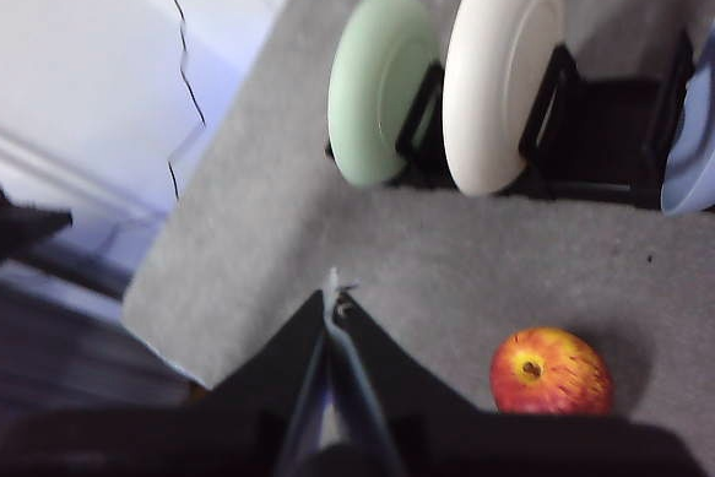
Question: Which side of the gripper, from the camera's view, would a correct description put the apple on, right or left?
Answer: Right

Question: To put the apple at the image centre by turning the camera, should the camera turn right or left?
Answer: Right

